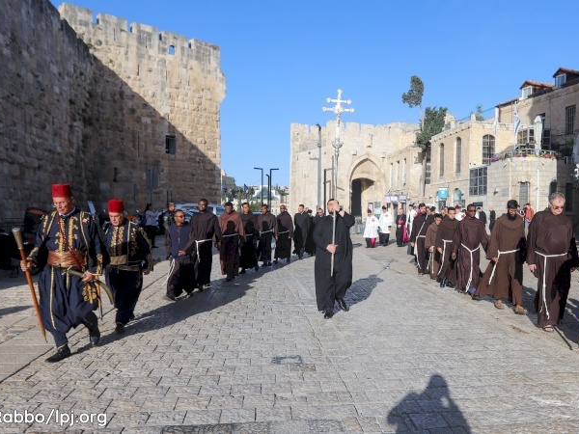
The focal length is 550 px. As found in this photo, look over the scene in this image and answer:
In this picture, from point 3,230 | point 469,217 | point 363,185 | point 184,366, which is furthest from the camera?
point 363,185

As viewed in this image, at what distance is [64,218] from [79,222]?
15 centimetres

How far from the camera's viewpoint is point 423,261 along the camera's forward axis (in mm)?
12976

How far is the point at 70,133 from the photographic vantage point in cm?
2121

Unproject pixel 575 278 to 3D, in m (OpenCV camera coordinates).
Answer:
(6.15, 1.32, 11.09)

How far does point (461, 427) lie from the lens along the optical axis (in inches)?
135

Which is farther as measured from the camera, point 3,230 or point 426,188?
point 426,188

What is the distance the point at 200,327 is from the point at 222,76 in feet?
84.0

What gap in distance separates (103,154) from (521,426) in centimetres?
2565

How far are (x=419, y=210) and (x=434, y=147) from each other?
1972cm

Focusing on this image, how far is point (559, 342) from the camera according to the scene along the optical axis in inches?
225

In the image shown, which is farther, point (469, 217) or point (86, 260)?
point (469, 217)

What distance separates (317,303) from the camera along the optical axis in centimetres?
747

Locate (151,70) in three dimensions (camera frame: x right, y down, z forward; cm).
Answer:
(-663, -717, 2804)

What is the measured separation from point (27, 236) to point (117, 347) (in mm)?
7140

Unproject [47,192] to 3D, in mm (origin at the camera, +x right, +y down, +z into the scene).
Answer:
(-7554, -779, 18565)

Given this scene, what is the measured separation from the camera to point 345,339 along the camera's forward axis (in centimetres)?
602

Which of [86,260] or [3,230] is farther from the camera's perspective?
[3,230]

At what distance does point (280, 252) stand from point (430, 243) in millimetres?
5303

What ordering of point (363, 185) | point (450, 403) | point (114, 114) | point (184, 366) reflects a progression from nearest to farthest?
point (450, 403) → point (184, 366) → point (114, 114) → point (363, 185)

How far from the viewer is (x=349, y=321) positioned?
7.05m

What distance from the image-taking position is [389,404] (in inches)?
153

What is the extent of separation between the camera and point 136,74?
2756 cm
